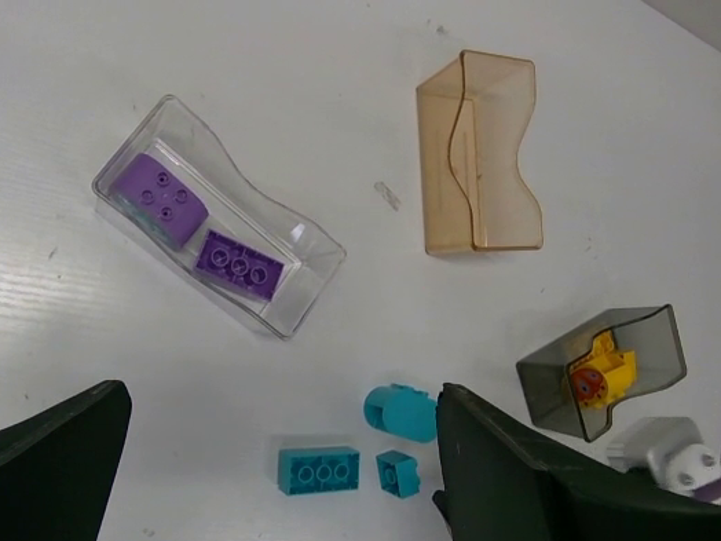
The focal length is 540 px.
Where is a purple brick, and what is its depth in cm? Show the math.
Location: (160, 198)
Edges: (125, 169), (194, 231)
Size in the image = √((194 − 125)² + (231 − 169)²) = 93 px
Actual size ≈ 5.9 cm
Distance = focal length × actual size ÷ size in the image = 540 × 5.9 ÷ 93 = 34.3 cm
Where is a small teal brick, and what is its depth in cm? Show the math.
Location: (313, 468)
Edges: (277, 472), (359, 468)
Size in the image = √((359 − 277)² + (472 − 468)²) = 82 px
Actual size ≈ 6.8 cm
Distance = focal length × actual size ÷ size in the image = 540 × 6.8 ÷ 82 = 44.8 cm
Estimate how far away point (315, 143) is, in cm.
44.6
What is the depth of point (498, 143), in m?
0.496
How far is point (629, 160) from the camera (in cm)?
60.1
